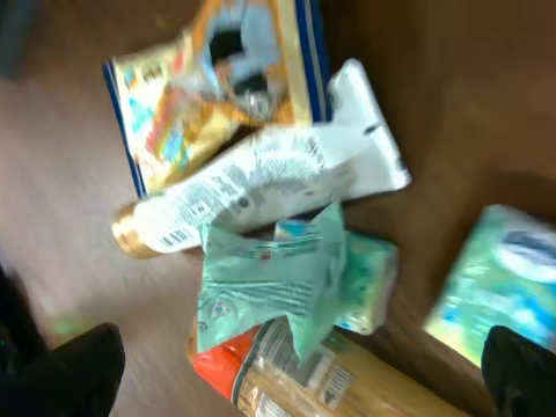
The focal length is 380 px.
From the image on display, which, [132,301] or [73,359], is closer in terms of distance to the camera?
[73,359]

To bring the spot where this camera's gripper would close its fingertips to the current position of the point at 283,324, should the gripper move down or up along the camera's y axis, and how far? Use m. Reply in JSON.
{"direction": "down", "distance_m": 0.038}

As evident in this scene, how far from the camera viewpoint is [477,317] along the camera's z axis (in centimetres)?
17.2

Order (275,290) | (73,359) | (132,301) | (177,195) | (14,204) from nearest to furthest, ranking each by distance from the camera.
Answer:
1. (73,359)
2. (275,290)
3. (177,195)
4. (132,301)
5. (14,204)

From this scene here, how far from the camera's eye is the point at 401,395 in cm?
19.9

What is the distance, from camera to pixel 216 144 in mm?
269

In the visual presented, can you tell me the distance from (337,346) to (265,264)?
0.075 m

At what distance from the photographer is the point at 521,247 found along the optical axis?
0.526 feet

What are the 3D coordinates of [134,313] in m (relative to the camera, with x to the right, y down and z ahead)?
(-0.132, 0.097, 0.356)

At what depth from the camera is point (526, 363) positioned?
7.4cm

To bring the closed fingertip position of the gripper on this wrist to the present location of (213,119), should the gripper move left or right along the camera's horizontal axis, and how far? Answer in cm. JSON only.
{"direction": "left", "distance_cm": 4.7}

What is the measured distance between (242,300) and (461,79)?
172 mm

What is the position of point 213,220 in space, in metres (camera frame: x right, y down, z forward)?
(-0.044, 0.008, 0.262)

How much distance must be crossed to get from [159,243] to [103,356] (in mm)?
194

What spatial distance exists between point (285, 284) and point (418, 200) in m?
0.097

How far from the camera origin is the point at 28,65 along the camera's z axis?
470 millimetres

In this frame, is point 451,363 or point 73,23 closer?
point 451,363

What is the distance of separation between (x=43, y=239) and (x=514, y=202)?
18.53 inches

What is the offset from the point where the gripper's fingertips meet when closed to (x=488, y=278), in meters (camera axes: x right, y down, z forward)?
(0.092, -0.002, 0.073)

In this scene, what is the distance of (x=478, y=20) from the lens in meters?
0.202

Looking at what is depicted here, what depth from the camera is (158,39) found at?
0.346 meters

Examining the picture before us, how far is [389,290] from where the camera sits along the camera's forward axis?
215 millimetres

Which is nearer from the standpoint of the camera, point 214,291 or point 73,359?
point 73,359

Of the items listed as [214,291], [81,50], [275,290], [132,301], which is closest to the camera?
[275,290]

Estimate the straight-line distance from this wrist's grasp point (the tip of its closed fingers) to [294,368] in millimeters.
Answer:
139

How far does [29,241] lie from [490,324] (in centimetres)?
49.1

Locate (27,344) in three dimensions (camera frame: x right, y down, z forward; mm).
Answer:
(-288, 157, 449)
